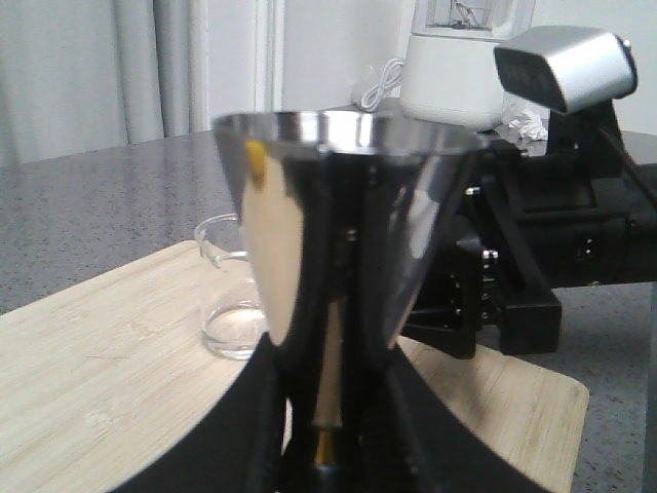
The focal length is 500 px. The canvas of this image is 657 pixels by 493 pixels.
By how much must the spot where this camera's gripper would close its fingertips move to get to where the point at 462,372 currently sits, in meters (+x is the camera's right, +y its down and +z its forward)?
(0.067, 0.040, 0.138)

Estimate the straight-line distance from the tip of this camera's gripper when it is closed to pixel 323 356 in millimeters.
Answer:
38

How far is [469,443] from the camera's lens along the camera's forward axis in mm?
67

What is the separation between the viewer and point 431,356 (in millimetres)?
264

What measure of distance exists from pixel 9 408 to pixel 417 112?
850 mm

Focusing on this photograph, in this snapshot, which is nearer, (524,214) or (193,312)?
(524,214)

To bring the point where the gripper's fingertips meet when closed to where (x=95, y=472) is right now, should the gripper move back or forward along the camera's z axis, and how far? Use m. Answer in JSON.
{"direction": "forward", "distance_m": 0.070}

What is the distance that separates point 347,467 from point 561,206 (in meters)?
0.169

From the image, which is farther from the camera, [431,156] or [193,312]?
[193,312]

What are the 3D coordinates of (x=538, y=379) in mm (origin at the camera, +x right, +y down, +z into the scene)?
(104, 76, 253)

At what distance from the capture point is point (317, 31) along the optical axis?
0.983 meters

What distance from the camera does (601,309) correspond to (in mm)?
357

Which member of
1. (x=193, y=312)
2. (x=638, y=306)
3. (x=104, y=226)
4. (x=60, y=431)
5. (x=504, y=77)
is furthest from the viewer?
(x=104, y=226)

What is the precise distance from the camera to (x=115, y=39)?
638 mm

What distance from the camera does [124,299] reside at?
0.971 ft

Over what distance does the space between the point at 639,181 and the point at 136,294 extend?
266mm

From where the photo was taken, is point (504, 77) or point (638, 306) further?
point (638, 306)

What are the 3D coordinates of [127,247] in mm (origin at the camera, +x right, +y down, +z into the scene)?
(-159, 17, 401)

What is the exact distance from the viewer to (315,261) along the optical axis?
0.231 feet

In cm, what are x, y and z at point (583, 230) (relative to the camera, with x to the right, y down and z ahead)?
(10.7, 0.2, 21.5)

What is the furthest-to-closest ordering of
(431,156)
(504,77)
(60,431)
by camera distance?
(504,77) > (60,431) > (431,156)

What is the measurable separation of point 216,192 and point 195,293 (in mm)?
247

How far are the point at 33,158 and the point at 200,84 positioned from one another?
27.0 cm

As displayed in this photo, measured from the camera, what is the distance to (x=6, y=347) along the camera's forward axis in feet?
0.812

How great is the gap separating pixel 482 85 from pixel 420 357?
0.735 metres

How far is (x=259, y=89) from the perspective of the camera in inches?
34.56

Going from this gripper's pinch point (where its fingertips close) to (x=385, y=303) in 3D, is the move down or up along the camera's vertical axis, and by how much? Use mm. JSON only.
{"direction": "up", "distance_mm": 21}
